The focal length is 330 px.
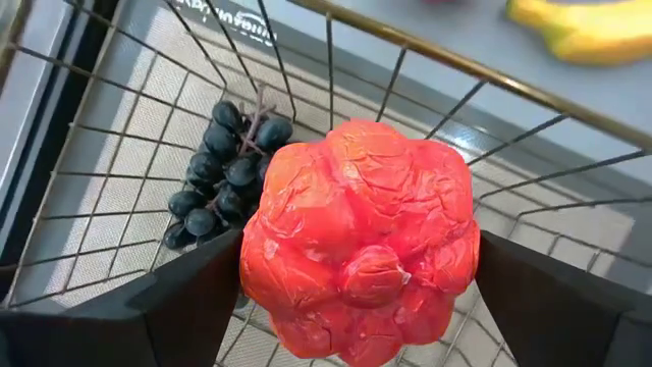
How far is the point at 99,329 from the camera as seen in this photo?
0.155 ft

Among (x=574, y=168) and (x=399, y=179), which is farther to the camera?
(x=574, y=168)

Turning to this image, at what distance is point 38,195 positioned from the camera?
0.836 feet

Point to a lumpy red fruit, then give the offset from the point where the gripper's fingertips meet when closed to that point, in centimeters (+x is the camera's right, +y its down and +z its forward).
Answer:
(363, 240), offset (-0.1, -0.5, -2.5)

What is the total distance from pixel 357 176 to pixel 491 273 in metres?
0.049

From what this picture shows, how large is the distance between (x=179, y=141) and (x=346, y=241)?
0.206m

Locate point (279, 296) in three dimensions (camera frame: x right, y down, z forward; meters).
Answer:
(-0.013, 0.028, 0.086)

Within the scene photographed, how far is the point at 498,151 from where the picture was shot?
226 mm

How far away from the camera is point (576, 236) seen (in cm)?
22.3

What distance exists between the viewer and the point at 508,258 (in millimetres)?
86

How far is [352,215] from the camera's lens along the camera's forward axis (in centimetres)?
8.4

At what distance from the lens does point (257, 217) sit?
0.304 ft

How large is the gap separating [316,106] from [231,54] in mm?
74

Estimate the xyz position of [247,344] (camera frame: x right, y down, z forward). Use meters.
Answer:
(-0.061, 0.117, 0.244)

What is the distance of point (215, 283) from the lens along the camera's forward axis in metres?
0.083

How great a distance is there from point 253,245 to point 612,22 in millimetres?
245

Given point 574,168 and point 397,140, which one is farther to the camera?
point 574,168
